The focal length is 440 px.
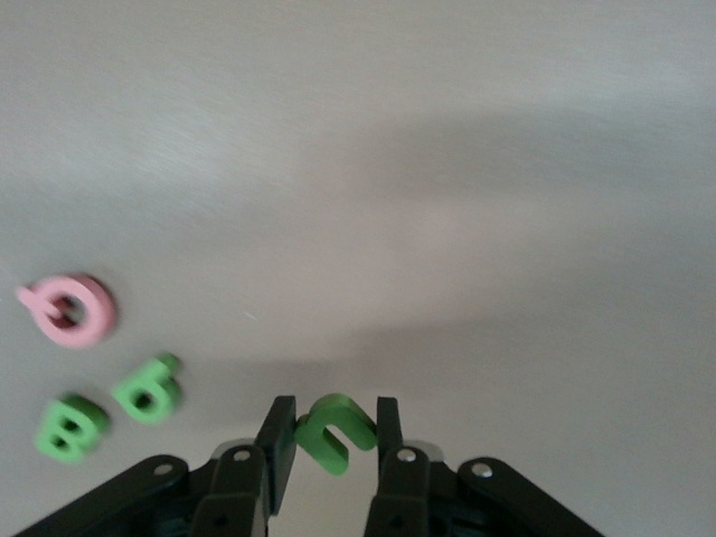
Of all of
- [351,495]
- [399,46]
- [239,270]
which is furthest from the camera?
[351,495]

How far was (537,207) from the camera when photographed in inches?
7.12

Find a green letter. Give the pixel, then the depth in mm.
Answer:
(324, 448), 151 mm

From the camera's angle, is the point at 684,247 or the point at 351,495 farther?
the point at 351,495

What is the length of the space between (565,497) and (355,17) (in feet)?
0.792

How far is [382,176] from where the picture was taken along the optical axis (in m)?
0.180

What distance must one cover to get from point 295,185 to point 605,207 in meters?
0.130

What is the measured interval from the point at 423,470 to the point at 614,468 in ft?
0.508

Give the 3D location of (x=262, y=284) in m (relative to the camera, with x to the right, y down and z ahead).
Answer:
(-0.044, 0.005, 0.193)

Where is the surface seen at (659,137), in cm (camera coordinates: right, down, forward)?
(11.9, -5.5, 17.2)

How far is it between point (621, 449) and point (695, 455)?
35mm

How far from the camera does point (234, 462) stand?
0.374ft

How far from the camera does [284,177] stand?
0.593 feet

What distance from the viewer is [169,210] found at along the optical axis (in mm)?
186

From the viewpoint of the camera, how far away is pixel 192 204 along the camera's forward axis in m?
0.185

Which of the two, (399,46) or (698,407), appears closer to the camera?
(399,46)

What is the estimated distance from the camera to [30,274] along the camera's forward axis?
0.196 m

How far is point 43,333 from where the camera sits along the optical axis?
0.667 ft
